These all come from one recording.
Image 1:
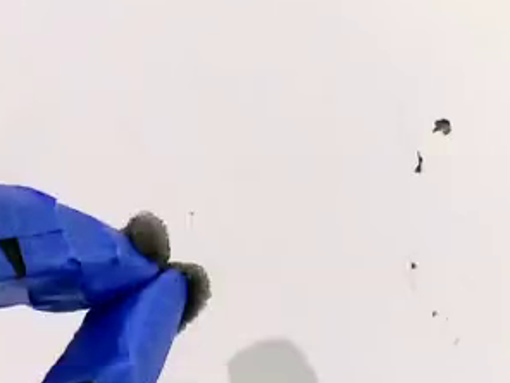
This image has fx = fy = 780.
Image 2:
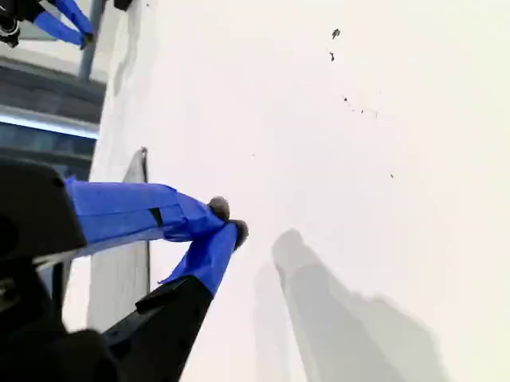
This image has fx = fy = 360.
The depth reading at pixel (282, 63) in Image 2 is 17 cm.
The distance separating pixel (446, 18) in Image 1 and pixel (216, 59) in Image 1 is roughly 6 cm.
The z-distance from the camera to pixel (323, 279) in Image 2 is 13 cm.
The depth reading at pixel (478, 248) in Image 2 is 9 cm.
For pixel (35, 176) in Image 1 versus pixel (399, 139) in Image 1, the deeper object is pixel (35, 176) in Image 1.
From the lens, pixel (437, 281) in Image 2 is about 9 cm away.
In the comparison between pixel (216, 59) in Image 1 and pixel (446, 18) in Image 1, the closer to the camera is pixel (446, 18) in Image 1.
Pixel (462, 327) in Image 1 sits 13 cm from the camera.
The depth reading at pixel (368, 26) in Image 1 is 16 cm.
